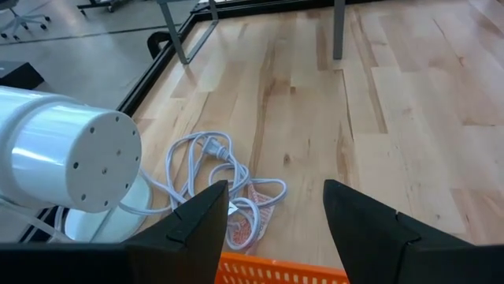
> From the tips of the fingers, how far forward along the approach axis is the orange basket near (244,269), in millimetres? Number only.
58
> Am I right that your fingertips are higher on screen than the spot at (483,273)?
yes
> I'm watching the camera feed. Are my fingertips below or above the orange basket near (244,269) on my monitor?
above
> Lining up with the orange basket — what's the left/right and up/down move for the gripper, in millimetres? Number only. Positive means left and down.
[18, 105]
